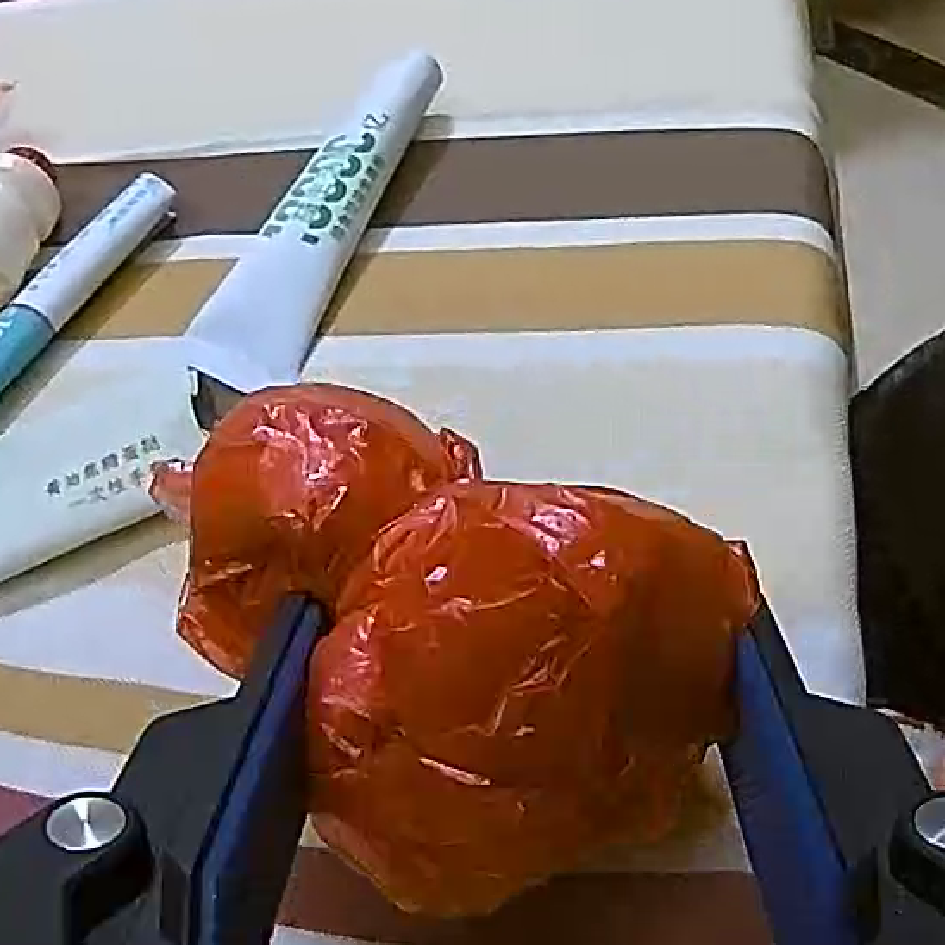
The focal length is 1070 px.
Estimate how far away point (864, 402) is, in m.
0.262
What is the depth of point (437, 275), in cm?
20.9
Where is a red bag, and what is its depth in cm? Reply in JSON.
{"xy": [526, 650], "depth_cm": 9.5}
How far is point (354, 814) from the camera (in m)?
0.095
